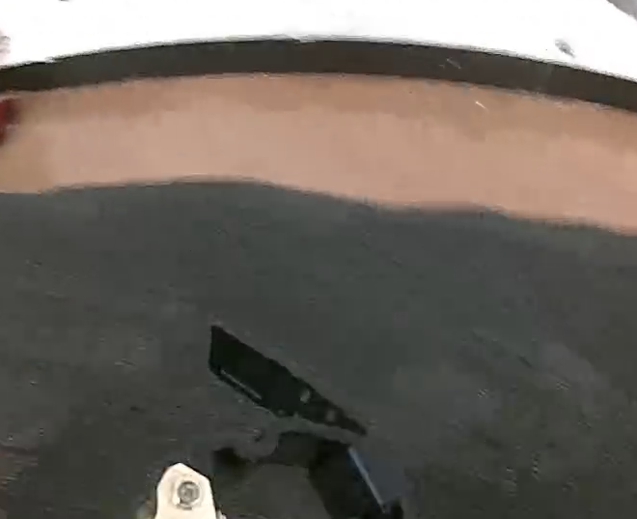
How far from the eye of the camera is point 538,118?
1.364 m

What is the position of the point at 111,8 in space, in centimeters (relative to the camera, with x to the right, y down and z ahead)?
(-51.3, -68.8, 139.6)

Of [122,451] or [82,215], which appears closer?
[122,451]

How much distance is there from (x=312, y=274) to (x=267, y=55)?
1272mm

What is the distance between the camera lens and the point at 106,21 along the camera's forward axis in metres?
1.423

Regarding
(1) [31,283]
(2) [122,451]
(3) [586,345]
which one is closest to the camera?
(2) [122,451]

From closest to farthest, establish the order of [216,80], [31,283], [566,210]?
[31,283], [566,210], [216,80]

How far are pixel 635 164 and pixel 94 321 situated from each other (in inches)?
51.74

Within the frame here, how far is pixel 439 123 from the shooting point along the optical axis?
1320mm

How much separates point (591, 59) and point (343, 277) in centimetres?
135.7

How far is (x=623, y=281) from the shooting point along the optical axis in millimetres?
325

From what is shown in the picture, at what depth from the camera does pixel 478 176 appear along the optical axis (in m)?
1.175

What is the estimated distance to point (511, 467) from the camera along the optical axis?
0.780 feet

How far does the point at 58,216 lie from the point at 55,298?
80mm

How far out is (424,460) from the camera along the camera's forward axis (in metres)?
0.241

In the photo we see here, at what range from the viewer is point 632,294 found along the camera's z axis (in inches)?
12.50

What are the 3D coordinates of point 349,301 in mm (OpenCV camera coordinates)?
(16, 21, 309)

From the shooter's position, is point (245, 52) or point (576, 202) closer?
point (576, 202)

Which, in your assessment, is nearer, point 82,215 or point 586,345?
point 586,345

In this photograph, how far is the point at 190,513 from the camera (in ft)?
0.276

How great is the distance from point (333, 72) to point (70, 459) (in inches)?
54.32

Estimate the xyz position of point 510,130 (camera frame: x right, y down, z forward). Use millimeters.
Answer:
(439, -313, 1309)

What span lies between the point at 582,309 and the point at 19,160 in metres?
1.333
